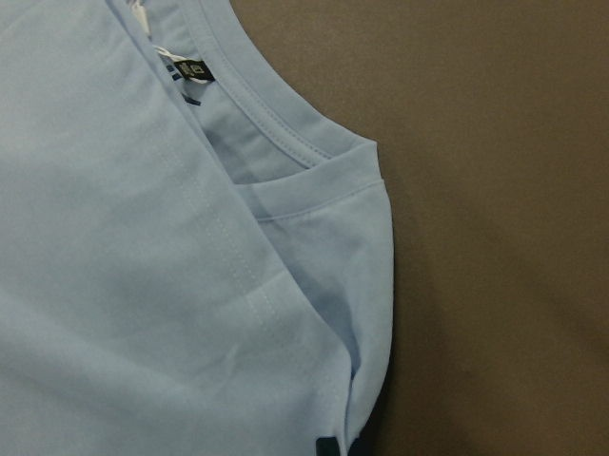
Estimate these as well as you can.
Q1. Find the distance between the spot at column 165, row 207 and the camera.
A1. 200mm

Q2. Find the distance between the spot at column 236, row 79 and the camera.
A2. 215mm

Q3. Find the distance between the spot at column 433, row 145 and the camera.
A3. 188mm

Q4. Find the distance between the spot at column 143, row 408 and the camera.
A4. 177mm

